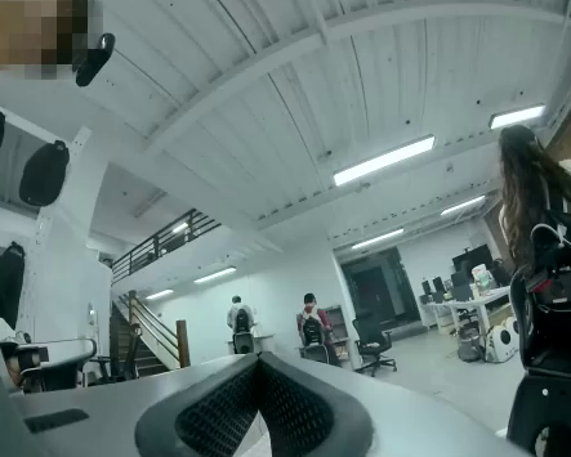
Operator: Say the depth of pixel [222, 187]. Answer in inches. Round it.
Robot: 94 inches
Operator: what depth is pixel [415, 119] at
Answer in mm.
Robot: 1973 millimetres
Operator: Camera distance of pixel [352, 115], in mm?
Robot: 1874 millimetres
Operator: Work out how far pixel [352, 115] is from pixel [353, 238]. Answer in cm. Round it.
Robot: 290 centimetres
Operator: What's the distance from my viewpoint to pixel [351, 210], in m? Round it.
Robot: 3.55 metres
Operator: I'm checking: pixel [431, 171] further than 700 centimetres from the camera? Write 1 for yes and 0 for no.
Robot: 0
